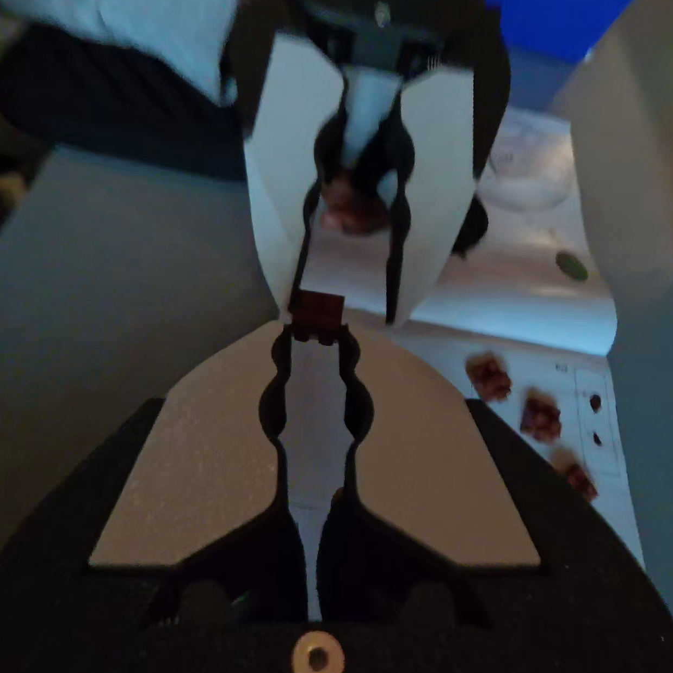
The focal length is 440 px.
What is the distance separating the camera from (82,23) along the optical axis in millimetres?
250

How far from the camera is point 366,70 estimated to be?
0.175 m

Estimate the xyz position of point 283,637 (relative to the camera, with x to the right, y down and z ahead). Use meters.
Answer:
(-0.006, 0.035, 0.049)

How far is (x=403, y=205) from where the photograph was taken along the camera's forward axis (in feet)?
0.491

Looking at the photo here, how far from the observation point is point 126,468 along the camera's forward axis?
2.95 inches

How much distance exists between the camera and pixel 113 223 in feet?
0.744

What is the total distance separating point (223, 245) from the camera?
233 mm

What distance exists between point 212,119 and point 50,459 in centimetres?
19.2

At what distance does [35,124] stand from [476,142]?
23.0cm

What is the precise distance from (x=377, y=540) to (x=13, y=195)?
36.7cm

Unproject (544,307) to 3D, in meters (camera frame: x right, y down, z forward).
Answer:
(0.112, -0.015, 0.243)

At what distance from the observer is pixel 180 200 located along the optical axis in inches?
9.50

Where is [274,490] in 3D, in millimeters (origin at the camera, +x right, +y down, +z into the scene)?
(-11, 26, 72)

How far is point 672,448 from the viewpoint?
0.222 m

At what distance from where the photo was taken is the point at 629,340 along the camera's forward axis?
251 mm
